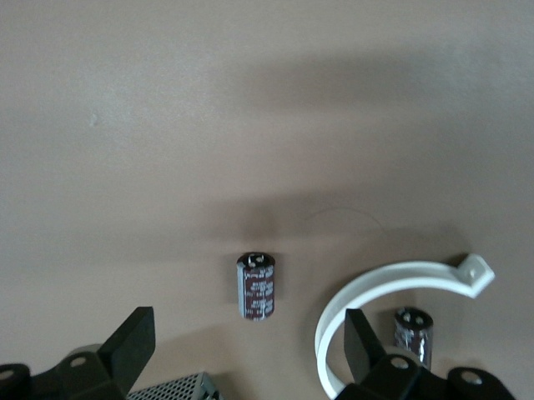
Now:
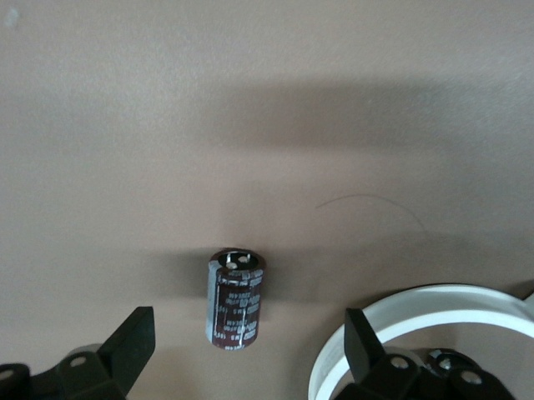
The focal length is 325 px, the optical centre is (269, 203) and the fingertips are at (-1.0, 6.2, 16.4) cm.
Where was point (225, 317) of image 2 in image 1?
[251, 298]
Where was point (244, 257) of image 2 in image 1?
[260, 257]
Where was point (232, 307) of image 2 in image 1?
[255, 291]
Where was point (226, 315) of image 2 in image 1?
[252, 297]
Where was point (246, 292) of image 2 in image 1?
[263, 281]
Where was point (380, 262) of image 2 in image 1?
[354, 251]
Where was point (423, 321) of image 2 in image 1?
[389, 288]
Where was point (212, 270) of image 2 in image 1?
[239, 269]
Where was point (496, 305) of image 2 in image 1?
[438, 273]
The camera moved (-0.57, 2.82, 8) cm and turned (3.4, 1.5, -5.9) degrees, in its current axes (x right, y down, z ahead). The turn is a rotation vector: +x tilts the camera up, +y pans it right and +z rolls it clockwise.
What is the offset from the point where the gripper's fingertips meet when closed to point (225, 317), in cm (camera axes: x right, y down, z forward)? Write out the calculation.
Same point in image 1: (251, 298)
Lens distortion: small
Corrected for the turn = (251, 298) rotated by (-3.4, -1.5, 5.9) degrees = (231, 317)
Parallax in x = 231 - 225 = 6 px, too small to triangulate
Depth ~ 16.7 cm
Right of the camera = (x - centre x) * depth / focal length = (225 - 269) * 16.7 / 325 = -2.3 cm
Down from the camera = (y - centre y) * depth / focal length = (317 - 203) * 16.7 / 325 = 5.9 cm
Offset = (right, down, depth) - fingertips = (-2.3, 5.9, 16.7) - (-1.0, 6.2, 16.4) = (-1.3, -0.3, 0.3) cm
If I closed now, would that point be between the fingertips? yes
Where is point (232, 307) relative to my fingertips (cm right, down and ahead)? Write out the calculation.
Same point in image 1: (255, 291)
Lens distortion: small
Corrected for the turn = (255, 291) rotated by (-3.4, -1.5, 5.9) degrees = (236, 310)
Parallax in x = 236 - 232 = 4 px, too small to triangulate
Depth ~ 16.5 cm
Right of the camera = (x - centre x) * depth / focal length = (232 - 269) * 16.5 / 325 = -1.9 cm
Down from the camera = (y - centre y) * depth / focal length = (307 - 203) * 16.5 / 325 = 5.3 cm
Offset = (right, down, depth) - fingertips = (-1.9, 5.3, 16.5) - (-1.0, 6.2, 16.4) = (-0.9, -0.9, 0.1) cm
If I closed now, would that point be between the fingertips? yes
